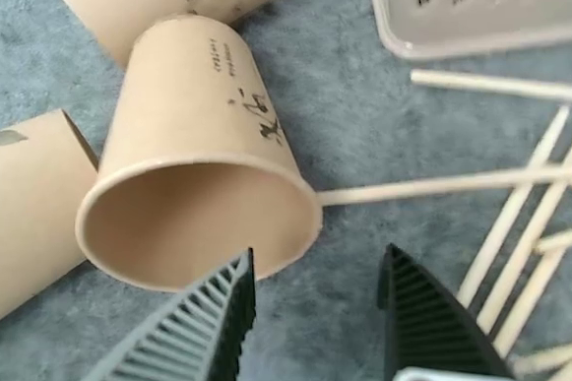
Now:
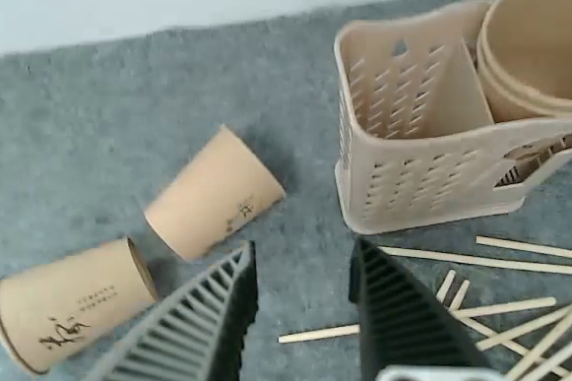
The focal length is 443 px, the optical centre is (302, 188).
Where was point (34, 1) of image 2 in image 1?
out of view
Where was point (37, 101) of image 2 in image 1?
out of view
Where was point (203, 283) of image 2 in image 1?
on the gripper
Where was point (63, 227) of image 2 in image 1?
out of view
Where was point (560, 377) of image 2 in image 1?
out of view
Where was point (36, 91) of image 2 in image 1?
out of view
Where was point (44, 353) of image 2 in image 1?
out of view
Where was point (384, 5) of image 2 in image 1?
out of view
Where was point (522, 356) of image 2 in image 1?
out of view
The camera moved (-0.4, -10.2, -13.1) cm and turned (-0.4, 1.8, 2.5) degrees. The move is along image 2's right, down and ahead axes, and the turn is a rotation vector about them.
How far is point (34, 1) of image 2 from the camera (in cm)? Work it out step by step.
Same point in image 1: out of view, so can't triangulate
Depth ≈ 43.5 cm
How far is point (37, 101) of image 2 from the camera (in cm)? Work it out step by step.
Same point in image 1: out of view, so can't triangulate
Depth ≈ 43.9 cm
